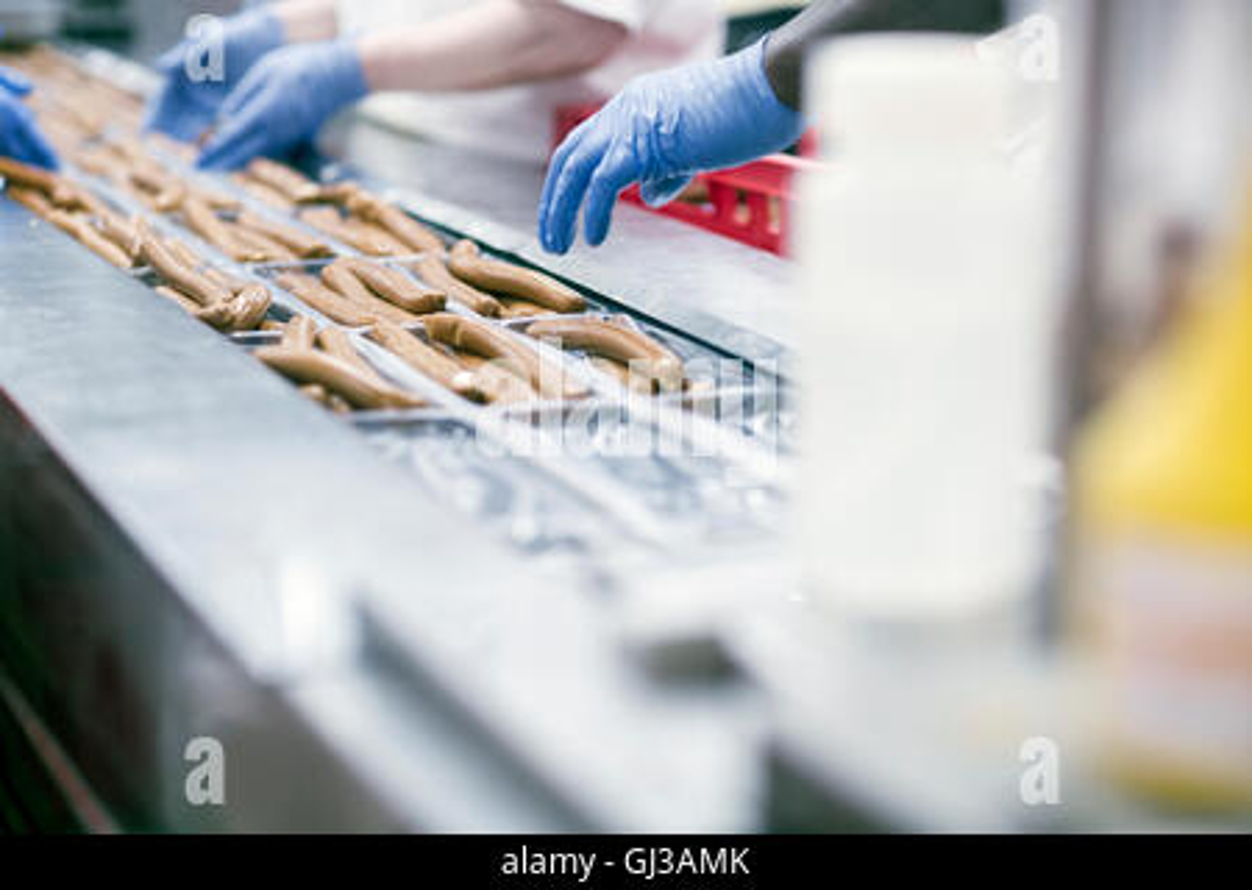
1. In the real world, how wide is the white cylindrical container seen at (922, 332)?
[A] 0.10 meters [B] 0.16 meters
A
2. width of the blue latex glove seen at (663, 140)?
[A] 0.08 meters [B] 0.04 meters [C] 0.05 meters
A
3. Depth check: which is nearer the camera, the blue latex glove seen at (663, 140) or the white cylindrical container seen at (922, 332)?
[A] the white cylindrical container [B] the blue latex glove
A
